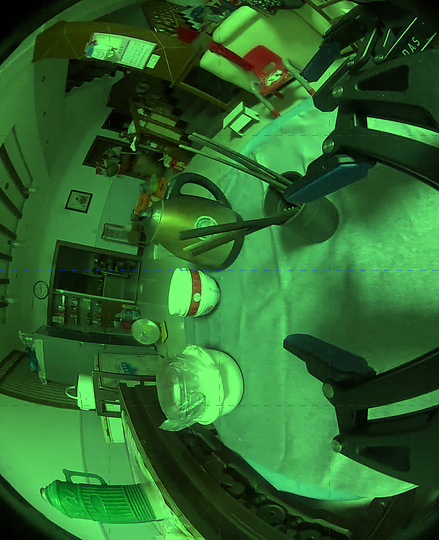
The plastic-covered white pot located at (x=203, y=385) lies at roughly 335 mm from the camera.
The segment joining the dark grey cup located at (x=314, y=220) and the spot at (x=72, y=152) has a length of 5554 mm.
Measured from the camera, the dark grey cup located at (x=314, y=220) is 259 mm away.
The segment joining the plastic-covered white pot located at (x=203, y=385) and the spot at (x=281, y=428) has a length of 171 mm.
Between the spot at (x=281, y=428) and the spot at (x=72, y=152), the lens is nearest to the spot at (x=281, y=428).
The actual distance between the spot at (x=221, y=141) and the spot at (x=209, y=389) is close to 2479 mm.
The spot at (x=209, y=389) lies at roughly 333 mm from the camera.
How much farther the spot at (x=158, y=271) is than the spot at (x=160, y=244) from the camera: 2671 mm.
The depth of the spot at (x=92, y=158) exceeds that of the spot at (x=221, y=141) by 1462 mm.
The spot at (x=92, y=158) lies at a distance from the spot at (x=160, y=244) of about 5146 mm.
